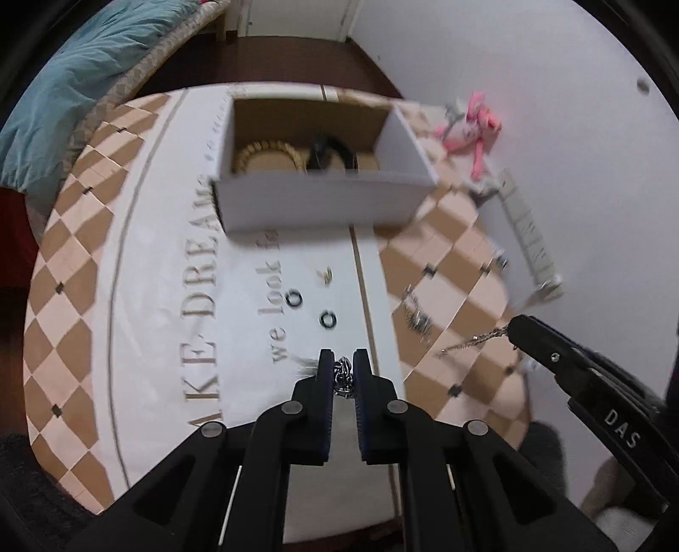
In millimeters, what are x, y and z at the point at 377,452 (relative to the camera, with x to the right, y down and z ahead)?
(11, 49, 66)

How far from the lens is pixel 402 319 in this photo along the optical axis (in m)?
0.225

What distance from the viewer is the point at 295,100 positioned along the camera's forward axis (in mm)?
208

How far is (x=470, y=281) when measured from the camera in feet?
0.862

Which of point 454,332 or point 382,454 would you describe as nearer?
point 382,454

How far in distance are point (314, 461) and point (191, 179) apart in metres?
0.268

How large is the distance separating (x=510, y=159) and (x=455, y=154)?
0.207 m

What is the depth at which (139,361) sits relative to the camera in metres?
0.154

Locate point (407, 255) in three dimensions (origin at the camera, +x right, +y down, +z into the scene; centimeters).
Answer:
(6.6, -3.2, 25.1)

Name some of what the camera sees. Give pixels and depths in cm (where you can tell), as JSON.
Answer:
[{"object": "silver chain", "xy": [344, 378]}, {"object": "open white cardboard box", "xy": [314, 200], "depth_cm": 19.6}]

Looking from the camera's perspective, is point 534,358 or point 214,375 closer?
point 534,358

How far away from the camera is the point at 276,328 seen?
0.196m

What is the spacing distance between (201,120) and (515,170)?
853 mm

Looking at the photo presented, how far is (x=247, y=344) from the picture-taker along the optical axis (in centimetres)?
18.5

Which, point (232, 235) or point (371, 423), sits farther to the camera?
point (232, 235)

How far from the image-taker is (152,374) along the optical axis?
0.507 ft

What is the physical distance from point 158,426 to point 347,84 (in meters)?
1.650

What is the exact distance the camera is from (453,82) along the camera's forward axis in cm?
75.4
